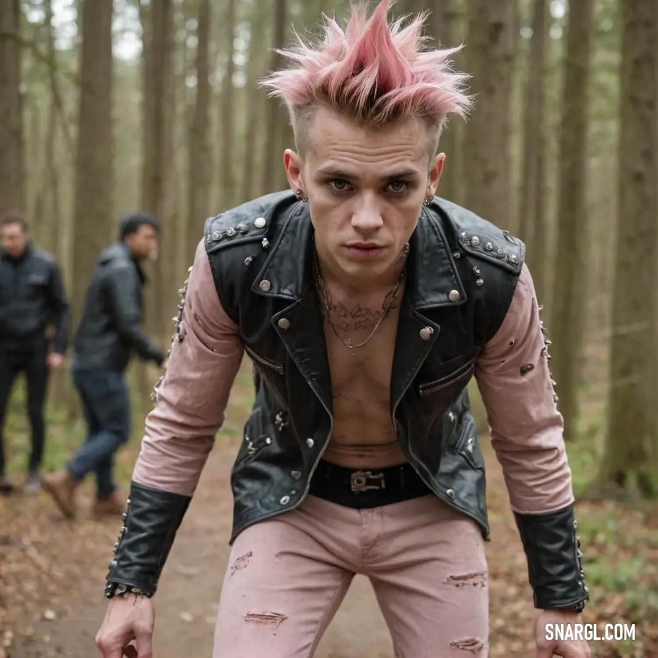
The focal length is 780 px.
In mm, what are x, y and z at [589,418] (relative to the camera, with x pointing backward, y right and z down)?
(-13758, 4602, 1577)

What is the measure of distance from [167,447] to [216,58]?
22232mm

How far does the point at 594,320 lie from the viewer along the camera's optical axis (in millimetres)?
31641

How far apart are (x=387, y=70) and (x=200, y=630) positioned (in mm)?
3819

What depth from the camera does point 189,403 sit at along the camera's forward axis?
2.37 meters

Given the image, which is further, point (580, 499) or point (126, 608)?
point (580, 499)

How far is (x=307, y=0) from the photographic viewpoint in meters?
17.8

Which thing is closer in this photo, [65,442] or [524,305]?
[524,305]

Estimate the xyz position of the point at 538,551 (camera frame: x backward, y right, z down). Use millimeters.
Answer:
(-2400, 647, 687)

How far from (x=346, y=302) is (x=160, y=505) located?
83cm

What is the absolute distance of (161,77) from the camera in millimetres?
12625

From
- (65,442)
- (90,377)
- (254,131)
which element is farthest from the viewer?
(254,131)

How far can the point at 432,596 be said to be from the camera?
7.80 feet

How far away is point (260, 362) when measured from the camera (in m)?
2.43

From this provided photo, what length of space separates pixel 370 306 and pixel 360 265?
262mm

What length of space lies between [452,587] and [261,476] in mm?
695

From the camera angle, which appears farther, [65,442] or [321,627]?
[65,442]

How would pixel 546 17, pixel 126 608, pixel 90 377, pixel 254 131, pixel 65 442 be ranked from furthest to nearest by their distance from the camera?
pixel 254 131 → pixel 546 17 → pixel 65 442 → pixel 90 377 → pixel 126 608

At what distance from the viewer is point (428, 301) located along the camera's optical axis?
7.44ft

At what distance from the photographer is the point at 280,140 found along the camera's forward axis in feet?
51.6

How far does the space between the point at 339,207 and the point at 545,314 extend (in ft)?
40.1

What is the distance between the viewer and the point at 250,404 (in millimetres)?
13977

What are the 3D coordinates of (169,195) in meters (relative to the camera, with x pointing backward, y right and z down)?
(-17.06, -3.50, -2.93)
